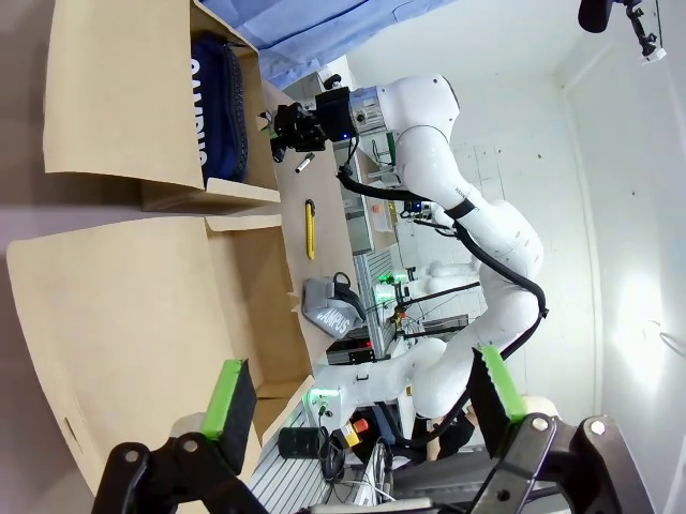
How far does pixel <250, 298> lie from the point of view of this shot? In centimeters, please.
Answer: 55.9 centimeters.
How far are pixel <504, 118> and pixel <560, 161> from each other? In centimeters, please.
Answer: 65.6 centimeters.
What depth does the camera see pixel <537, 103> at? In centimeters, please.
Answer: 311.3 centimeters.
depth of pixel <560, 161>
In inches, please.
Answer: 122.3 inches.
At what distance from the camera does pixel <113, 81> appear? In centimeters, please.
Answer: 23.8 centimeters.
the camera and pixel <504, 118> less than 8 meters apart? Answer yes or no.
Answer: Yes.
